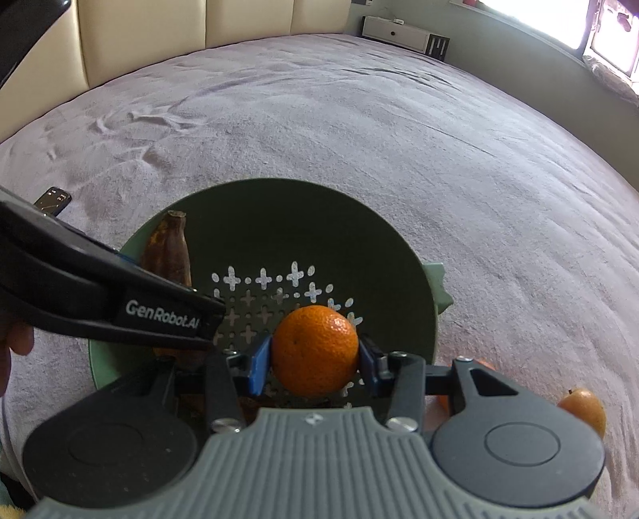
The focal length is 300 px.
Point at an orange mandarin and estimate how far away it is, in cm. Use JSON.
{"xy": [315, 349], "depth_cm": 11.8}
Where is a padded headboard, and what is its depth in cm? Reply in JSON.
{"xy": [159, 36], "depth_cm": 65.6}
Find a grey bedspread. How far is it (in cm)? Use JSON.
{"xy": [399, 139], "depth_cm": 44.3}
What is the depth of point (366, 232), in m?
0.200
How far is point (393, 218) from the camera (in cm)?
31.3
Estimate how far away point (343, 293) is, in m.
0.226
